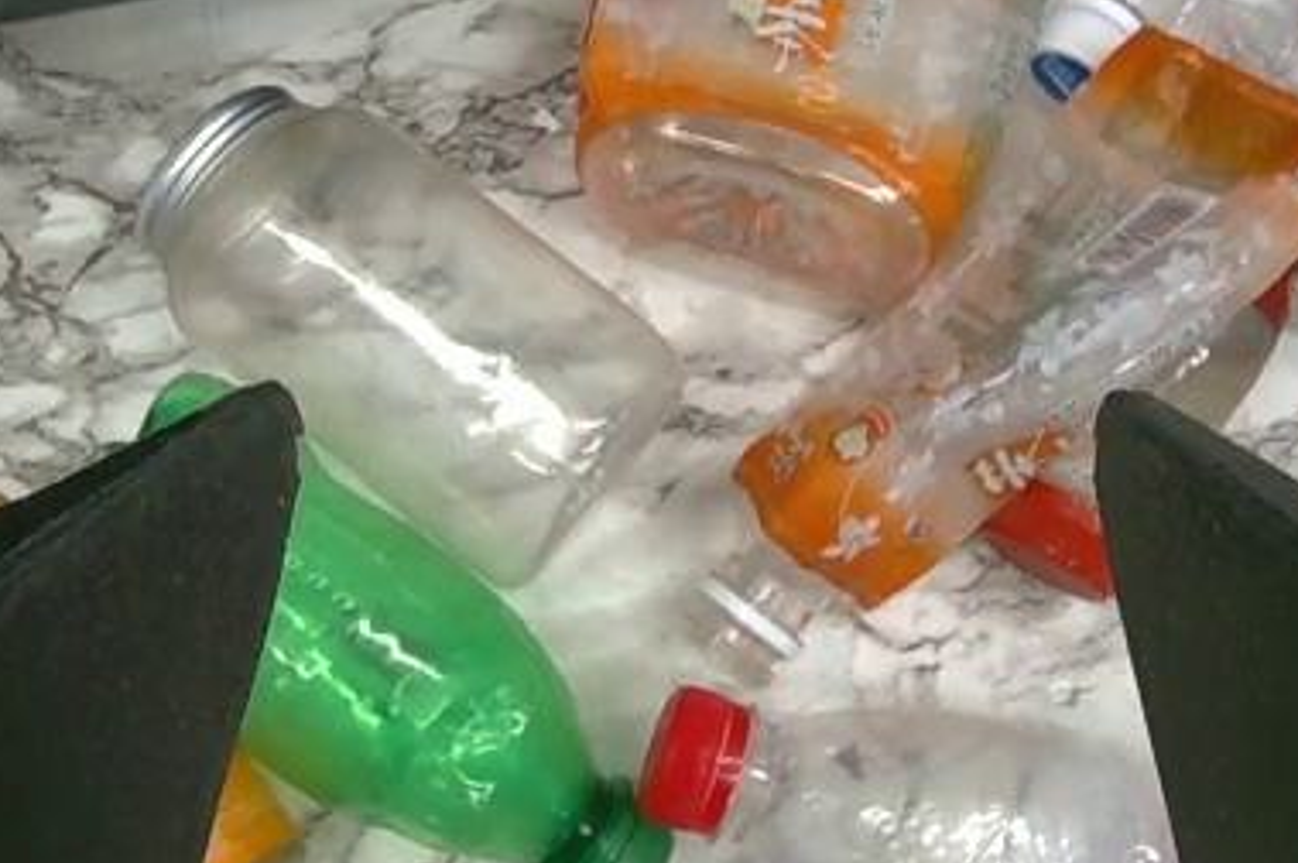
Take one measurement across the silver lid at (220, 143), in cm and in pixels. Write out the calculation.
Actual size ≈ 4.6 cm
Edge pixels: (134, 228), (276, 90)
Apparent size = sqrt((276 - 134)^2 + (228 - 90)^2) = 198 px
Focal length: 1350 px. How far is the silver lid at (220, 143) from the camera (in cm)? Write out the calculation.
Depth = focal length * actual size / apparent size = 1350 * 4.6 / 198 = 31.4 cm
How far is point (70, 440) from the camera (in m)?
0.34
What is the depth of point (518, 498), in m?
0.31
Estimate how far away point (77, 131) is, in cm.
36.9
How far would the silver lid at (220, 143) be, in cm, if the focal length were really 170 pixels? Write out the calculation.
Depth = focal length * actual size / apparent size = 170 * 4.6 / 198 = 3.9 cm
